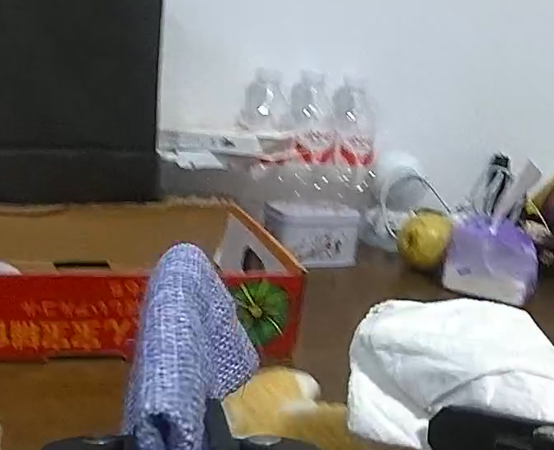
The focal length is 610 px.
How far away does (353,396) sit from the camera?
220 mm

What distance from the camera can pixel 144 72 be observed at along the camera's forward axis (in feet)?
2.05

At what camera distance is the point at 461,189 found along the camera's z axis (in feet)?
3.11

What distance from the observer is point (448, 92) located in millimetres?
900

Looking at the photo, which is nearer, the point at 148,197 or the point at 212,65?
the point at 148,197

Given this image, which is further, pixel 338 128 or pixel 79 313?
pixel 338 128

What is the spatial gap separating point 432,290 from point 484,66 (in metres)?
0.42

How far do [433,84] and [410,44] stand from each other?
0.07 metres

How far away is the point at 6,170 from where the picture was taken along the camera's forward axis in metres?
0.60

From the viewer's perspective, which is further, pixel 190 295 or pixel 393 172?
pixel 393 172

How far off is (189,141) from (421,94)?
39.0cm

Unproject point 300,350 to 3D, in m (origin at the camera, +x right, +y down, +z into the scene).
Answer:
(0.020, 0.103, 0.501)

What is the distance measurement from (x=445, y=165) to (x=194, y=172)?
0.43 meters

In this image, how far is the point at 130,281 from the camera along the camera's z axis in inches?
16.69

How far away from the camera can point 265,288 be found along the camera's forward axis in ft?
1.51

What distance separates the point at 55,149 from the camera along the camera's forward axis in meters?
0.62

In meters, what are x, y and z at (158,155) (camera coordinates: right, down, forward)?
(-0.127, -0.076, 0.654)
